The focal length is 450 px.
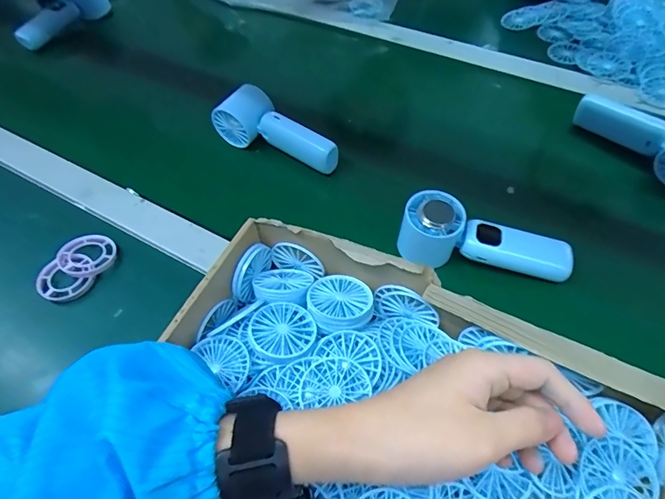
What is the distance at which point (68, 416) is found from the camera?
0.699 feet

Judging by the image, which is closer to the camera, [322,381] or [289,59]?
[322,381]

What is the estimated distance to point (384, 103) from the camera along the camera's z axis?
1168mm

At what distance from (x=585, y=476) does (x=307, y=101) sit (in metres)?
0.946

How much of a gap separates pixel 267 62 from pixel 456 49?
445 mm

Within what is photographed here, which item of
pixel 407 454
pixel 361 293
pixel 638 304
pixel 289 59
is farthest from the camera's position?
pixel 289 59

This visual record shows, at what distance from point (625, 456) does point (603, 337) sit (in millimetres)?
608

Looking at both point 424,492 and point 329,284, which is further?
point 329,284

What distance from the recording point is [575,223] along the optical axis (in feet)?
2.767

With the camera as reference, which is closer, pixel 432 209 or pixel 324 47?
pixel 432 209

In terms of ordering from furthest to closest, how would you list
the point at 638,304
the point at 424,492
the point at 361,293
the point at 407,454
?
the point at 638,304, the point at 361,293, the point at 424,492, the point at 407,454

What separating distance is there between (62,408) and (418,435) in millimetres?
170

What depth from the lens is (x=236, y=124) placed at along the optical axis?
1.766 feet

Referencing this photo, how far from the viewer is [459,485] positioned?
293 mm

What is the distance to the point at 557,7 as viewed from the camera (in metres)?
0.671

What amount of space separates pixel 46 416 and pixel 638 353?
0.905m

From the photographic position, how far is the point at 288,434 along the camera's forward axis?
22.6 cm

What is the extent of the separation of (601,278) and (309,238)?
68.7 centimetres

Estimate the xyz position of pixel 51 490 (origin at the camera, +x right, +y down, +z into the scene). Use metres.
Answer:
(-0.120, 0.103, 0.197)

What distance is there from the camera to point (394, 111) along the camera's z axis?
1.198 metres

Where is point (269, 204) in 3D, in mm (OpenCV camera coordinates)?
(-178, -129, 1300)

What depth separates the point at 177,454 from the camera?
0.212 metres

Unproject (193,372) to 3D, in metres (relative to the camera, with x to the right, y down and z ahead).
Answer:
(-0.076, 0.068, 0.250)
